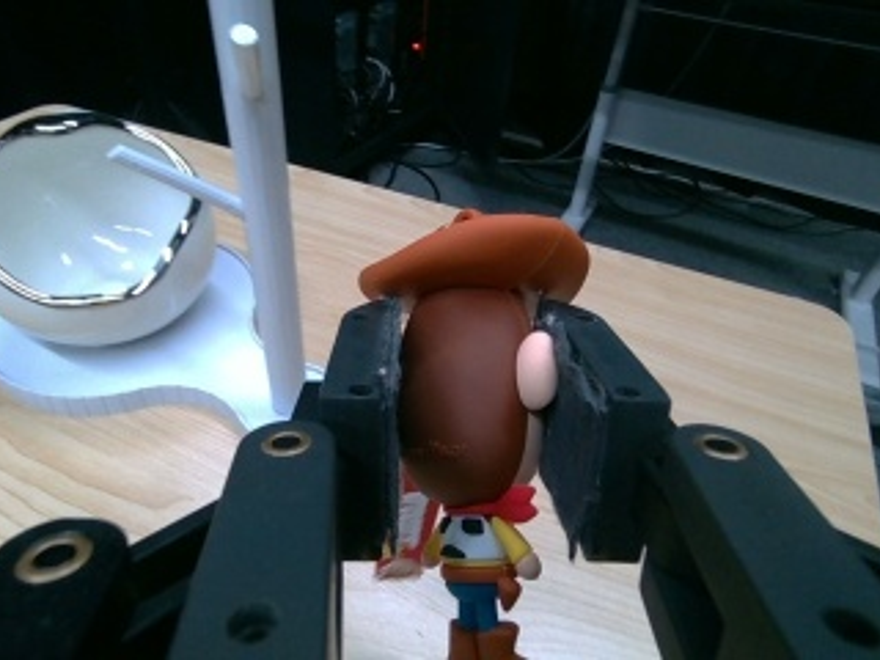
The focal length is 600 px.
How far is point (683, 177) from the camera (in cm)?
191.8
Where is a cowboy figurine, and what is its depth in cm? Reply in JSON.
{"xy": [471, 276], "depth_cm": 9.9}
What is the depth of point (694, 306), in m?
0.433
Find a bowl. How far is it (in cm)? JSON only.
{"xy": [83, 246], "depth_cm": 38.1}
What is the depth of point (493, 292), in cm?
10.4
